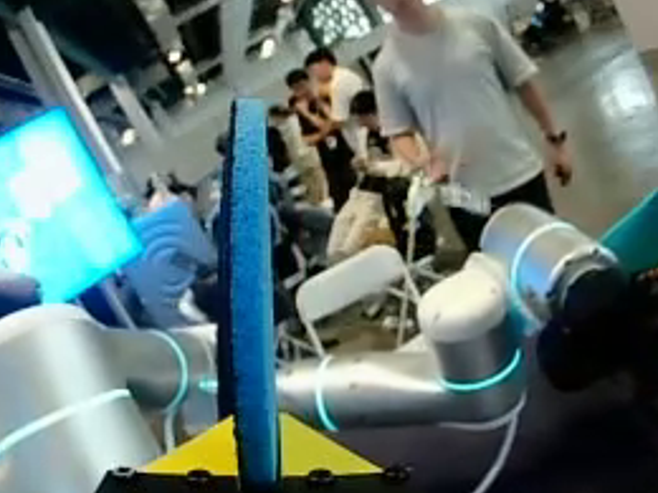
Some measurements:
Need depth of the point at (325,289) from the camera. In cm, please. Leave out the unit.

195

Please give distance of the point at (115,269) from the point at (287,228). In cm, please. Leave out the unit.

199

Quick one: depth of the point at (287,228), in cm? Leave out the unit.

375

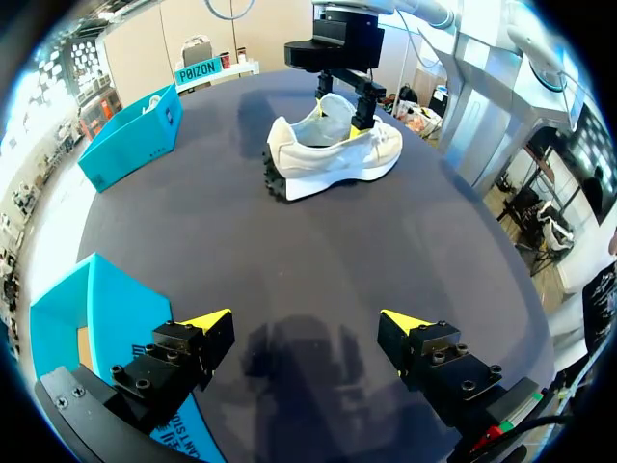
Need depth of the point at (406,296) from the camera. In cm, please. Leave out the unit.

24

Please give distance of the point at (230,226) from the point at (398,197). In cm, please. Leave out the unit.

29

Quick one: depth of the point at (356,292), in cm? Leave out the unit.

25

